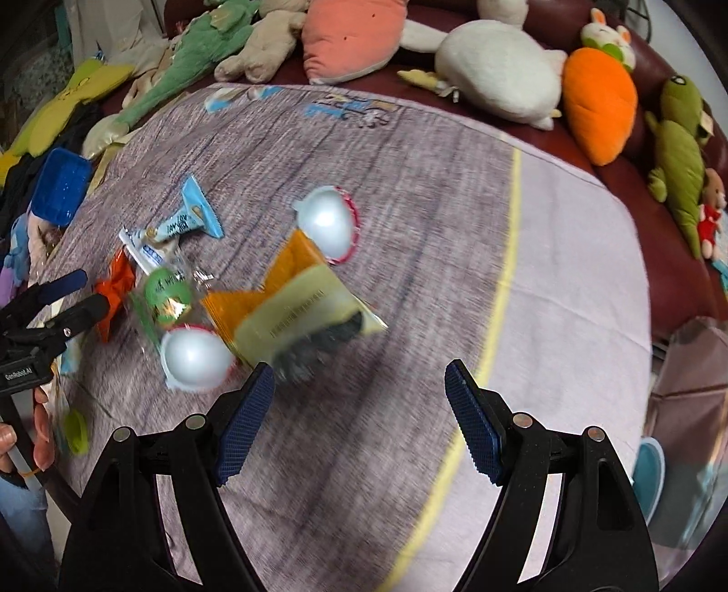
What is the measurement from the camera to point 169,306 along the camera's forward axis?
7.58 inches

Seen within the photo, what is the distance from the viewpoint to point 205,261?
247mm

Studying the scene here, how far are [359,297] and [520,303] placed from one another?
0.150 m

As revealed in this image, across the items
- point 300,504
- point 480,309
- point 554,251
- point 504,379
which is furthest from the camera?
point 554,251

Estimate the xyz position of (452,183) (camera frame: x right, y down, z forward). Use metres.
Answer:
(0.104, -0.123, 0.284)

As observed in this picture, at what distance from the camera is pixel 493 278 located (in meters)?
0.239

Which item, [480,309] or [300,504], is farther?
[480,309]

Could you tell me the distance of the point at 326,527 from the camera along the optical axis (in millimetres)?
158

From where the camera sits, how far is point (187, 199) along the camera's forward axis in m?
0.216

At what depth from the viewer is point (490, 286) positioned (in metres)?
0.237

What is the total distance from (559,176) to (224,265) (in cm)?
43.9

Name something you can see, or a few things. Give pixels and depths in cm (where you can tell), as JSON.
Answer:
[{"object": "white lid", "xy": [196, 355], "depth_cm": 18.4}, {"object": "orange-yellow bag", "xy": [300, 310], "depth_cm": 17.7}, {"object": "blue tray", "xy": [62, 187]}]

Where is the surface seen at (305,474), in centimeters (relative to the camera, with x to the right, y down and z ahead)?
(-4.1, 13.6, 17.6)

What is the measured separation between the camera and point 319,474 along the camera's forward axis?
0.580 feet

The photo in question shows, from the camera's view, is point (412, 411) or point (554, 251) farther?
point (554, 251)

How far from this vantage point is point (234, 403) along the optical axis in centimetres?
8.2

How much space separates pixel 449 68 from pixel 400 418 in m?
0.558

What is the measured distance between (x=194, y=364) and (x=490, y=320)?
24.6 cm
